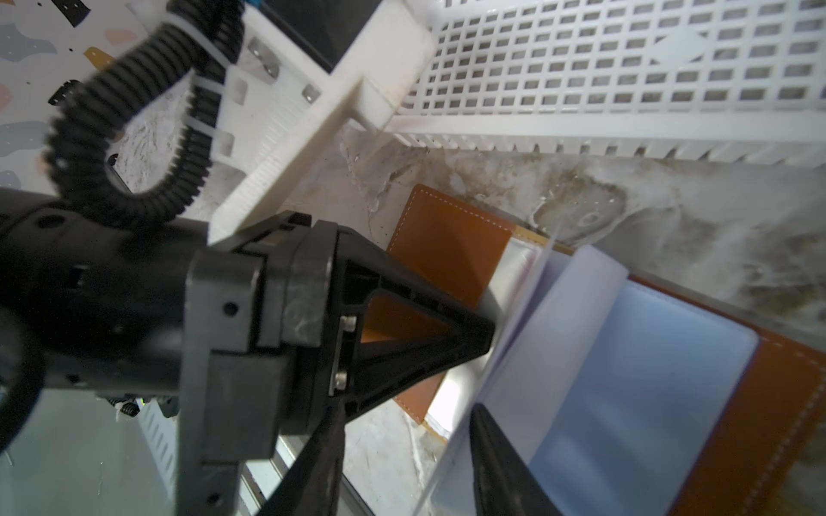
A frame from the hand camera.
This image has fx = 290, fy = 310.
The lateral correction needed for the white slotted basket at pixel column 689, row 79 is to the right.
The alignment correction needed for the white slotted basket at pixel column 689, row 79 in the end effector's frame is 0.11m right and 0.09m up.
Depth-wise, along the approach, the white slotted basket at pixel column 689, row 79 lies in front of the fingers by 0.07m.
